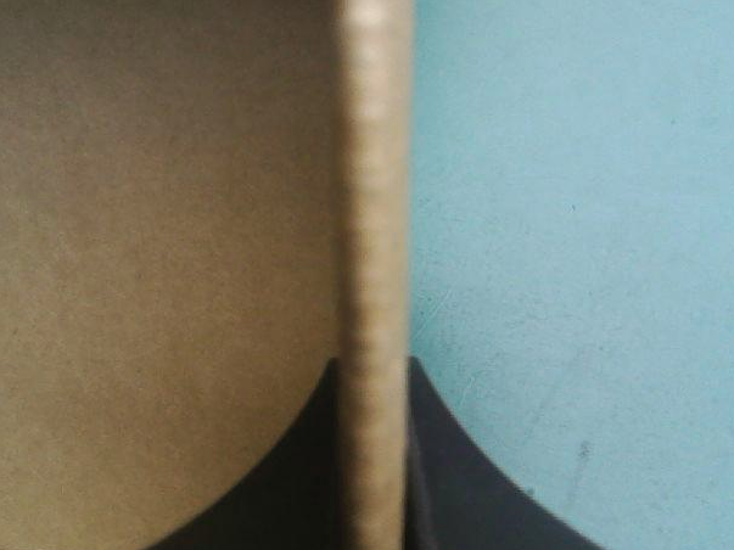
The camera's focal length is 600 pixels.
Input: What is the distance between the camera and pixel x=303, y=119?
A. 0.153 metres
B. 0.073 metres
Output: A
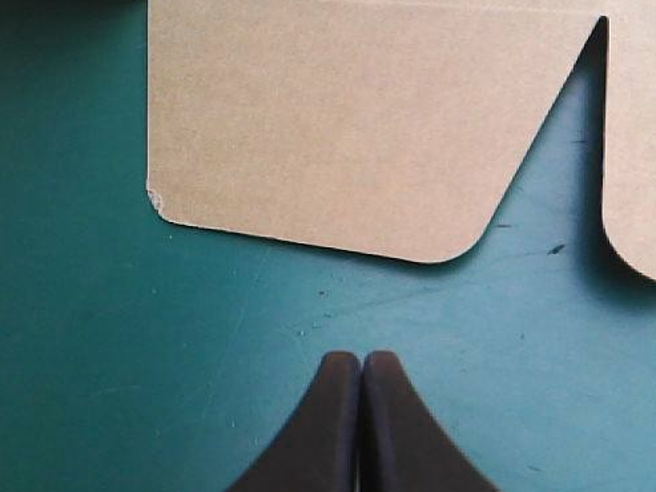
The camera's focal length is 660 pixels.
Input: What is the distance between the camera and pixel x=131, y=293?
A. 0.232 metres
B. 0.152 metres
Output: A
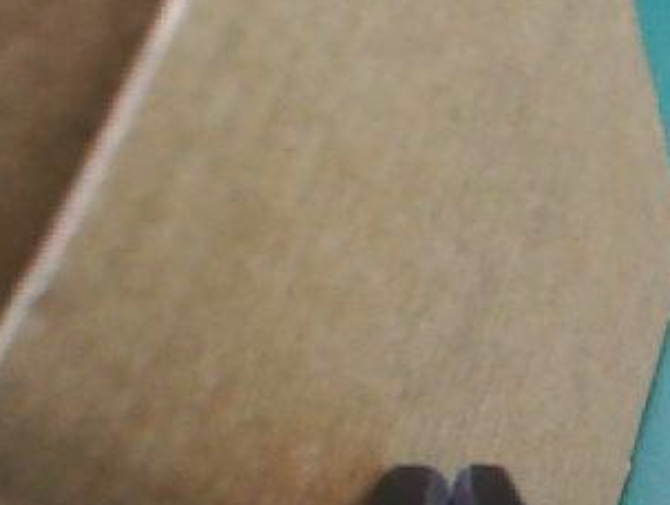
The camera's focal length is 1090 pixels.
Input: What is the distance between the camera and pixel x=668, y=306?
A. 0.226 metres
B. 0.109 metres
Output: A
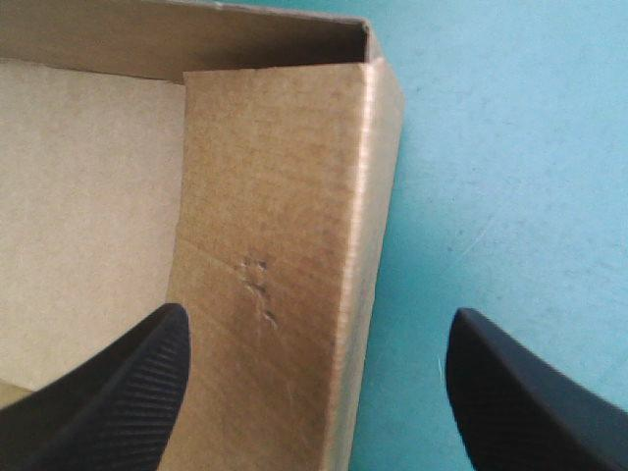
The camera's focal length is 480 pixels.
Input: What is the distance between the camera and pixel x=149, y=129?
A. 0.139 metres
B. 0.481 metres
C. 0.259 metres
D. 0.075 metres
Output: C
